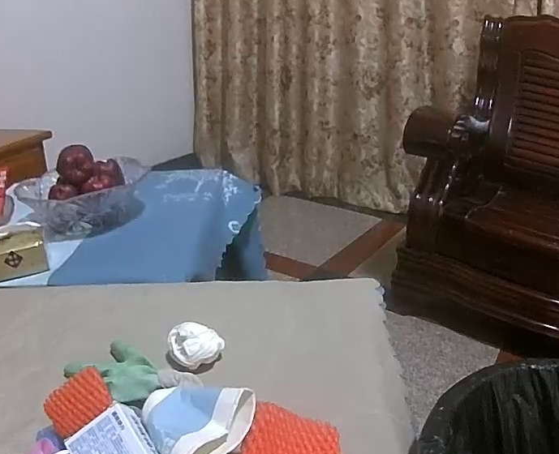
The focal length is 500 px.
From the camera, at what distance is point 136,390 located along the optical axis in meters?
0.441

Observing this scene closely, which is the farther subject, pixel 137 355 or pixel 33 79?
pixel 33 79

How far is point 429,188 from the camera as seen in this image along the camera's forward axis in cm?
144.0

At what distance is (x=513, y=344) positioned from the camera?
4.491 ft

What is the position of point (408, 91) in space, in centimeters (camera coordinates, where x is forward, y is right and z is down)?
(215.6, 58.5, -62.9)

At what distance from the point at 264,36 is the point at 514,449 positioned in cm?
232.2

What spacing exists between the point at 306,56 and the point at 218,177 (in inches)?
54.81

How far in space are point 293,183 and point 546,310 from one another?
1.580 meters

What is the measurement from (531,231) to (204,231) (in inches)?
36.59

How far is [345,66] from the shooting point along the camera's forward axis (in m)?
2.264

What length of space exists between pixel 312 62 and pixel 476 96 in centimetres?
87.2

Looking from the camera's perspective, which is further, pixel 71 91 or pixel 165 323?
pixel 71 91

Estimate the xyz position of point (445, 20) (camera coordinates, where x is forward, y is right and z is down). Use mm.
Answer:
(1927, 710, -905)

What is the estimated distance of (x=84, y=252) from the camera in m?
0.796

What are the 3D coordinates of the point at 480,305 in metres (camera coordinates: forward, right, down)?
(1.342, 0.583, 0.206)

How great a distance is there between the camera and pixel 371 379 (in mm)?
502

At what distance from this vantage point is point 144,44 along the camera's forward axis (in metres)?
2.368

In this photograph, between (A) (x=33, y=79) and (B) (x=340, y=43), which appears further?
(B) (x=340, y=43)

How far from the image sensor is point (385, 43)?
6.990 feet

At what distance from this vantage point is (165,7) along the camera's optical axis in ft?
7.922

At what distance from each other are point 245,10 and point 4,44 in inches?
47.73

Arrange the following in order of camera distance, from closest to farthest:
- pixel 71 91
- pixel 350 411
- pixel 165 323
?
pixel 350 411 → pixel 165 323 → pixel 71 91

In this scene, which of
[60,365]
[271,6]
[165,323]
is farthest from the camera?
[271,6]
